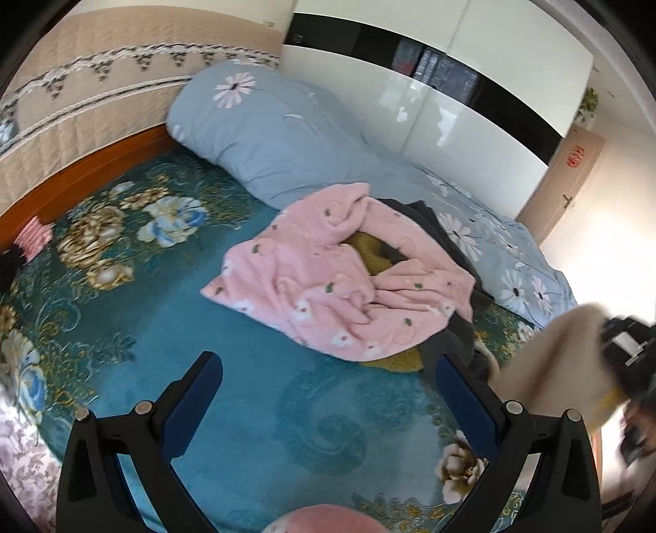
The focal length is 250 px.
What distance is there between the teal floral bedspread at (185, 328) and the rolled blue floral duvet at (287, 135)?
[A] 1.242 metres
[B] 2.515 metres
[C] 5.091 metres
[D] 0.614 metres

D

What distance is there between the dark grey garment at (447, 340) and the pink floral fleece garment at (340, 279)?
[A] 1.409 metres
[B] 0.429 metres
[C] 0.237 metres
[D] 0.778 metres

C

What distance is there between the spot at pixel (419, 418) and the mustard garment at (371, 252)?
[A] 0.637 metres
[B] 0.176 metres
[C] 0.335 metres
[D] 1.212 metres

C

